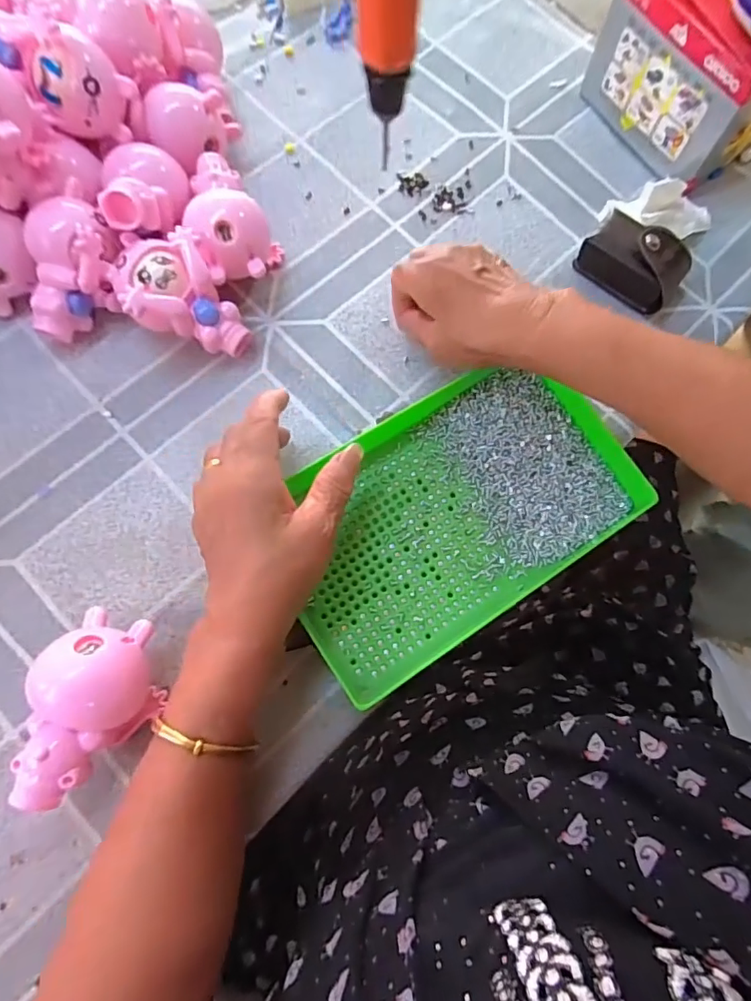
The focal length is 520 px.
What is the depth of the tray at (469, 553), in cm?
35.6
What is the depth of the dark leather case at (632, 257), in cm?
41.5
